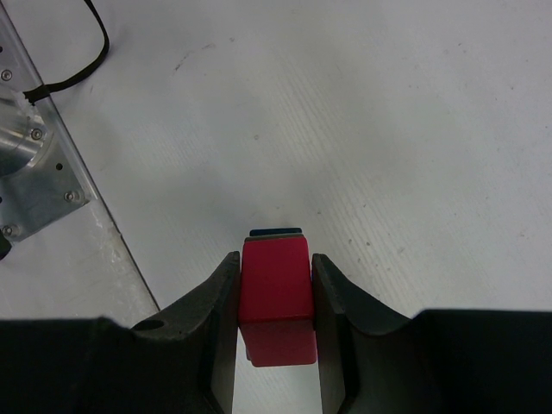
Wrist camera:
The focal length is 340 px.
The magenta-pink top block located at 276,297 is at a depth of 12 centimeters.
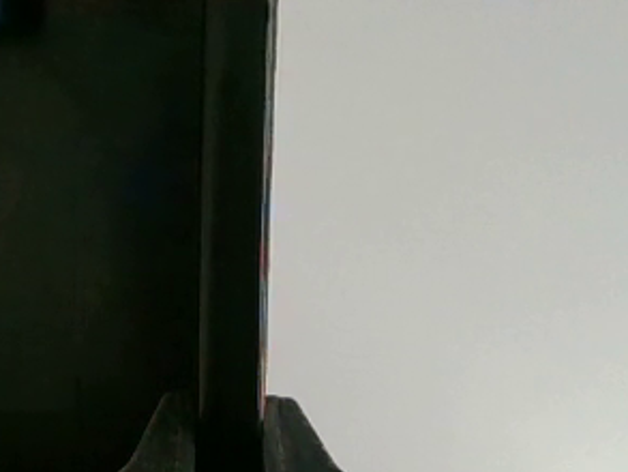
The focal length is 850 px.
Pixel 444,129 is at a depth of 47 centimeters.
